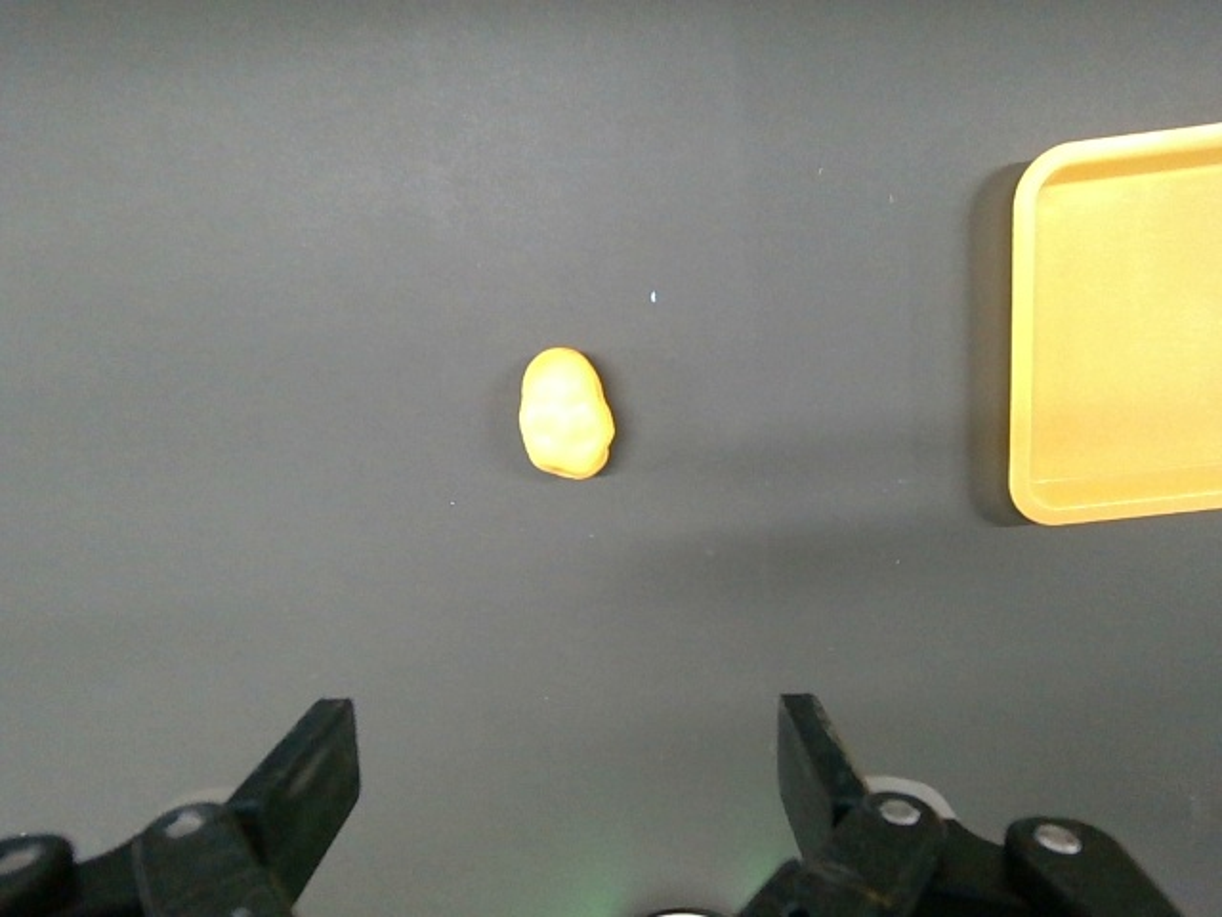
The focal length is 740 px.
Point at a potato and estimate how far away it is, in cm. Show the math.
Position in the image: (566, 411)
Edges: (552, 348), (578, 481)
Apparent span = √((578 - 552)² + (481 - 348)²) = 136 px
True span ≈ 9.6 cm
Distance from the camera = focal length · true span / apparent span = 740 · 9.6 / 136 = 52.2 cm
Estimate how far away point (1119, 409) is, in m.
0.541
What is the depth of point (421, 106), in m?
0.503
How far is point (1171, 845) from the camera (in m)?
0.636
